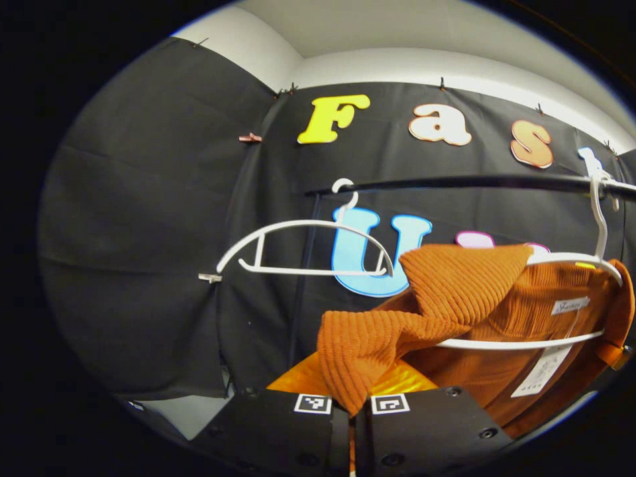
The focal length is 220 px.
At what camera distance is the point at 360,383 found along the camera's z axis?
7.3 cm

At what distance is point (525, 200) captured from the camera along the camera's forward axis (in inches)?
16.14

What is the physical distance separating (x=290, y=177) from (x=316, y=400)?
84.8cm

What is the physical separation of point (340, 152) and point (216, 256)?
0.72 metres

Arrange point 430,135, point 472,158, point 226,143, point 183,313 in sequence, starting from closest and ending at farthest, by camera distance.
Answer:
1. point 472,158
2. point 430,135
3. point 183,313
4. point 226,143

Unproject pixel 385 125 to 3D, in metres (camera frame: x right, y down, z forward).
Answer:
(0.239, -0.493, 0.669)

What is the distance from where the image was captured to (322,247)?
0.73 metres

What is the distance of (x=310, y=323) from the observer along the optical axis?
0.72 metres

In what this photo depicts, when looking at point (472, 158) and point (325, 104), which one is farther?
point (325, 104)

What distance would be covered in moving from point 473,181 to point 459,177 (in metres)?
0.02

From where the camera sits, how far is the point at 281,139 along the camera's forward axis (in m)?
0.90

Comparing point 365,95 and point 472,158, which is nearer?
point 472,158

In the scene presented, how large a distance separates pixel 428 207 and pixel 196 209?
2.891 ft

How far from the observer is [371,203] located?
2.155 ft

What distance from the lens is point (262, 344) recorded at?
804 mm

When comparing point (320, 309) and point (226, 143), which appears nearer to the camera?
point (320, 309)

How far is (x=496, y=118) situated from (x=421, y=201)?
557 mm

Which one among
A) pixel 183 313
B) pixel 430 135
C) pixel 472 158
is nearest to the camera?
pixel 472 158

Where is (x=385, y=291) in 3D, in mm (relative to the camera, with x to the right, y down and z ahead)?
(201, 186, 601)

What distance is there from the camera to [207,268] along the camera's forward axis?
33.53 inches

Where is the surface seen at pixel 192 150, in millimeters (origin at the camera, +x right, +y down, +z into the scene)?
(-558, -423, 720)

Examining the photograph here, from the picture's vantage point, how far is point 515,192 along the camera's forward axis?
0.43 metres

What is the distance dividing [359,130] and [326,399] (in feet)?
2.86
